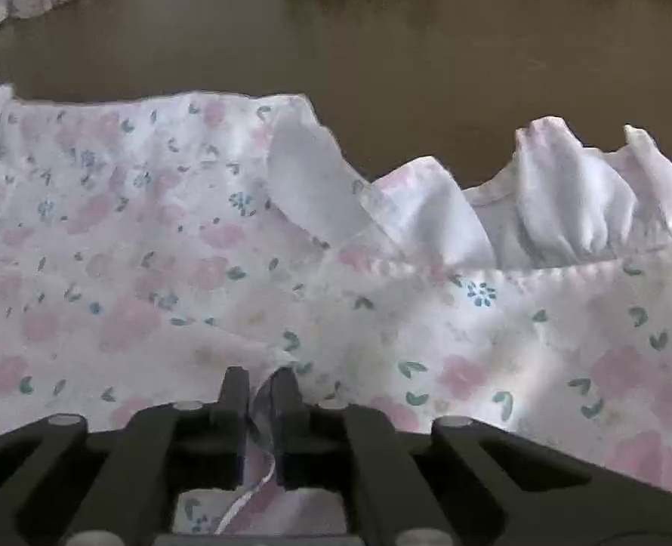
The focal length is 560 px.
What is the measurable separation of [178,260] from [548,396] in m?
0.136

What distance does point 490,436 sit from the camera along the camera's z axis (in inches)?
3.35

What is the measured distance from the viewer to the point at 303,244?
19.9 centimetres

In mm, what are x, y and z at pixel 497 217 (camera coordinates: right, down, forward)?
(56, -18, 187)

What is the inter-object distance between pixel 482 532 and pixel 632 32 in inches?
14.91

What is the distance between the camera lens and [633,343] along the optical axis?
135mm

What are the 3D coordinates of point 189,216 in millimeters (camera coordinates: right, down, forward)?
(-58, -22, 218)

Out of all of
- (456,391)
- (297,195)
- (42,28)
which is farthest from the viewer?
(42,28)

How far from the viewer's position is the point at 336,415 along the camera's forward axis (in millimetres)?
97

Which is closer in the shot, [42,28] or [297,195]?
[297,195]

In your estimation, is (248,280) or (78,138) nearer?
(248,280)

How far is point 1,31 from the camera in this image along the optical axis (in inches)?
24.18

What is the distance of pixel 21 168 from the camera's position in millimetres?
253

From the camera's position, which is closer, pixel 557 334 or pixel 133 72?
pixel 557 334

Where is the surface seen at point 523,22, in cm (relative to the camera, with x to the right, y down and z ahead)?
(13.6, -17.2, 35.3)

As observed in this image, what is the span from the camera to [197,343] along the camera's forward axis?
16.8cm

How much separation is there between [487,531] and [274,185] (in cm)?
17.3

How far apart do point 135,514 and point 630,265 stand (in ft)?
0.482

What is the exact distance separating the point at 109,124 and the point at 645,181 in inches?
9.15

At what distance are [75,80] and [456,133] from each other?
0.318 m

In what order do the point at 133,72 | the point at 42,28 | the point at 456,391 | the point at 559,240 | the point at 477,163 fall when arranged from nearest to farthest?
the point at 456,391
the point at 559,240
the point at 477,163
the point at 133,72
the point at 42,28

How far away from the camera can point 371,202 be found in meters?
0.193

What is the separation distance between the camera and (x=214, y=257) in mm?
201
